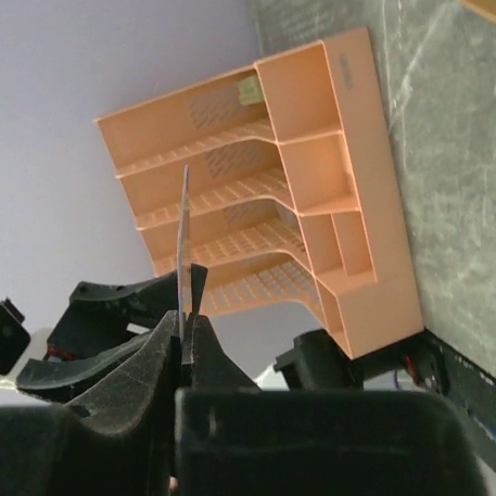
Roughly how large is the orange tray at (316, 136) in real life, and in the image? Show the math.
Actual span ~ 38.4 cm
Edge pixels: (230, 72), (320, 321)
Apparent span = sqrt((320 - 230)**2 + (321 - 72)**2) = 265 px
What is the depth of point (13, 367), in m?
0.34
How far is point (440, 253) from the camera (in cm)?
43.4
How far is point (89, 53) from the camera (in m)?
0.72
